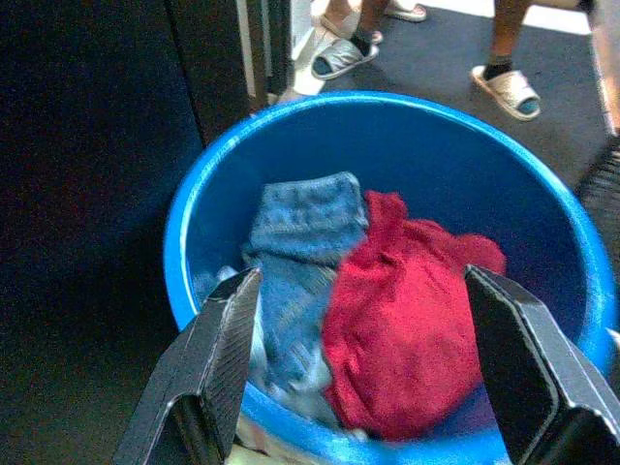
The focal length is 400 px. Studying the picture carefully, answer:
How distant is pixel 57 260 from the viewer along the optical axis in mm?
224

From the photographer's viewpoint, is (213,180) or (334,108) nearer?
(213,180)

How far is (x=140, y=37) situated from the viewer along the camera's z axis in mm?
248

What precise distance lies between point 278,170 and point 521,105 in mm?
1113

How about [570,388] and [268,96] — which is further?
[268,96]

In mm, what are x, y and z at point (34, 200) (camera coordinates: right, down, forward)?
(-139, -18, 199)

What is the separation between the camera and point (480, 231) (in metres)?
0.419

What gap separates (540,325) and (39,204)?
224 mm

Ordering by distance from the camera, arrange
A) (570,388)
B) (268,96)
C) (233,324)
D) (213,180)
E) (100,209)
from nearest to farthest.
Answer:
1. (570,388)
2. (233,324)
3. (100,209)
4. (213,180)
5. (268,96)

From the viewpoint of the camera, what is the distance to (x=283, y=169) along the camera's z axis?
1.393 feet

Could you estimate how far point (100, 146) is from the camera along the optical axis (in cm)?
23.5

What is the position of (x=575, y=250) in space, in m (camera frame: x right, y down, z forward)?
(0.188, 0.010, 0.288)

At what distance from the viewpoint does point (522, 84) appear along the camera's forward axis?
1.234 meters

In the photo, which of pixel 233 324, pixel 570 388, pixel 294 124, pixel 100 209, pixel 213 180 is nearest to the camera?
pixel 570 388

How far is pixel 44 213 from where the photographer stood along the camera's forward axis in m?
0.207

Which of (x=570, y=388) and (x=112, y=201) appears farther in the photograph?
(x=112, y=201)

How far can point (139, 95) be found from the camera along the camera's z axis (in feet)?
0.847

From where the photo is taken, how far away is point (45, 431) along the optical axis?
247mm

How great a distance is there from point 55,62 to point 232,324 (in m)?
0.182

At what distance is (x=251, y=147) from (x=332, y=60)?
3.423ft

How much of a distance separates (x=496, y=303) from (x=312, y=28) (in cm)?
139.8

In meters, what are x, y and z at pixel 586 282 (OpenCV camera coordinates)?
(0.180, 0.030, 0.265)

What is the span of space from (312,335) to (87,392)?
0.170 metres
